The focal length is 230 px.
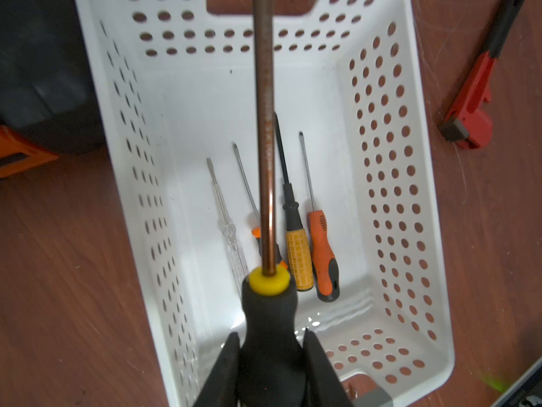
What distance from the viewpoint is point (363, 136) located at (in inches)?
9.20

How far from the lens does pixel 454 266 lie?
0.984ft

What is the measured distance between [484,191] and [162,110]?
41.4 cm

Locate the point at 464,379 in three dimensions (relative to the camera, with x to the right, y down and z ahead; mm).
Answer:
(269, 228, 306)

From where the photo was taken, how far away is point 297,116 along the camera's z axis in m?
0.237

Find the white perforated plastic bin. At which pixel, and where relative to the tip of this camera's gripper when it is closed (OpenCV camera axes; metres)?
[388, 183], offset (0.113, -0.070, 0.127)

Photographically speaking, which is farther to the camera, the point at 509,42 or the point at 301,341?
the point at 509,42

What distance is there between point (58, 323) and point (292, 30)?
298mm

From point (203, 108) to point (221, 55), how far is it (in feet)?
0.145

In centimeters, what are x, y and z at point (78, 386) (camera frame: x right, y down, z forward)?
(-16.1, 14.3, 19.1)

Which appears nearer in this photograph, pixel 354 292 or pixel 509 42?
pixel 354 292

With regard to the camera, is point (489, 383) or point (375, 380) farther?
point (489, 383)

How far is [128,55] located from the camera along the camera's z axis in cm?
16.6

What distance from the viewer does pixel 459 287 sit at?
0.991 ft

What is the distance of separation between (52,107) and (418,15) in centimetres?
37.9

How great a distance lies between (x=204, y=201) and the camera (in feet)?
0.700

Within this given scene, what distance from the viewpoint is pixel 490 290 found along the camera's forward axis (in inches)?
12.54

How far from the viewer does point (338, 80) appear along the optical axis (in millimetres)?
249
